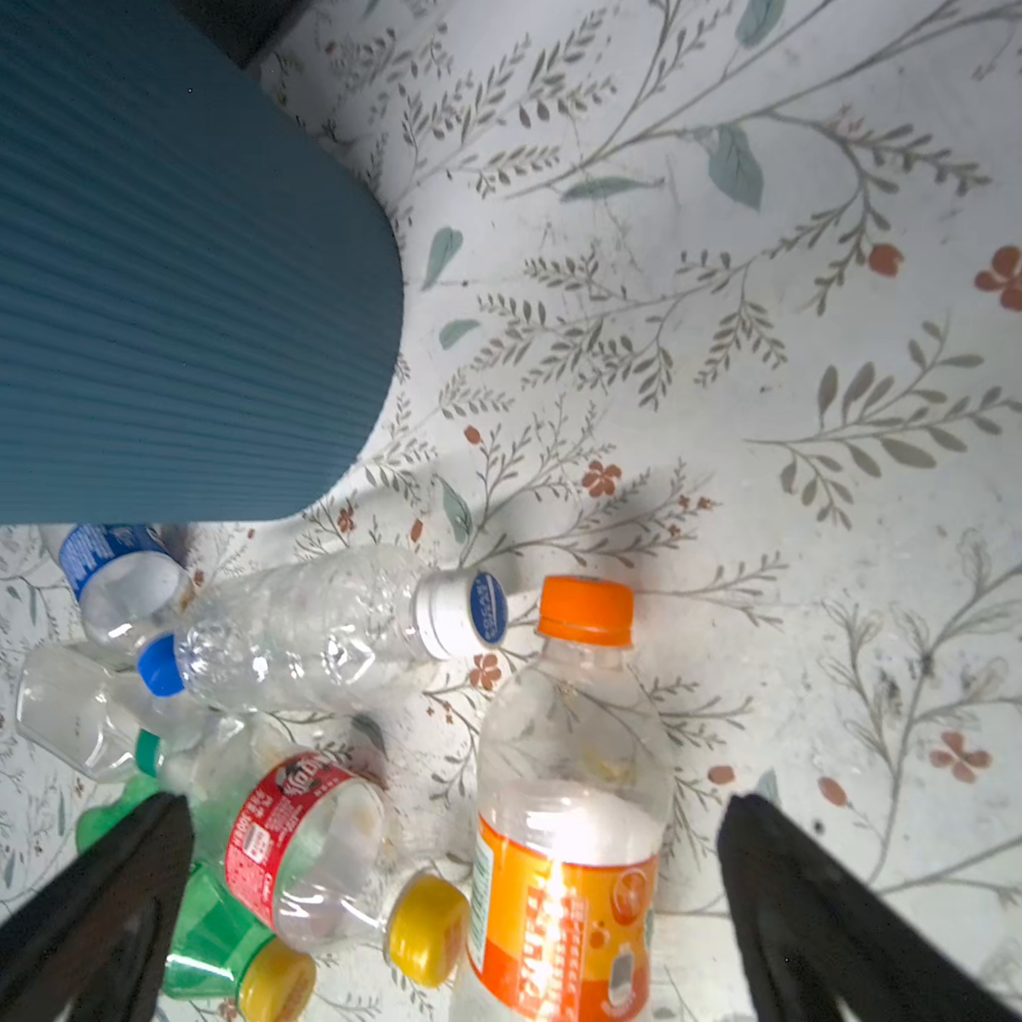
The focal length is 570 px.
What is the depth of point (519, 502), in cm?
24.2
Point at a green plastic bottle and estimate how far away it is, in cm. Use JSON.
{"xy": [227, 955], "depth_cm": 25.9}
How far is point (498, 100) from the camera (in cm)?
26.6
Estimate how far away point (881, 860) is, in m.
0.16
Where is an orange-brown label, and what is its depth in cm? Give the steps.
Pixel: (557, 917)
Opposite edges: (471, 917), (646, 929)
Size in the image = sqrt((646 - 471)**2 + (929 - 917)**2) = 175 px
Physical size ~ 5.1 cm
Distance from the camera = focal length * physical size / size in the image = 570 * 5.1 / 175 = 16.6 cm
